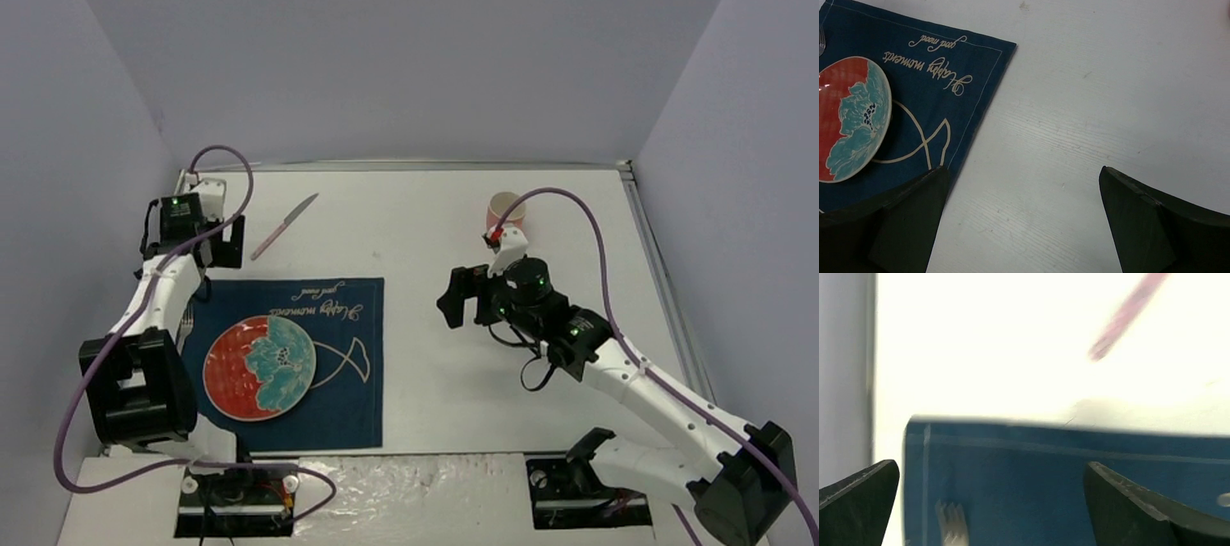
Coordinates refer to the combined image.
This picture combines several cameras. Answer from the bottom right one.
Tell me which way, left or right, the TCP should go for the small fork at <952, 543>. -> left
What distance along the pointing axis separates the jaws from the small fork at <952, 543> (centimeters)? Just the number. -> 2.4
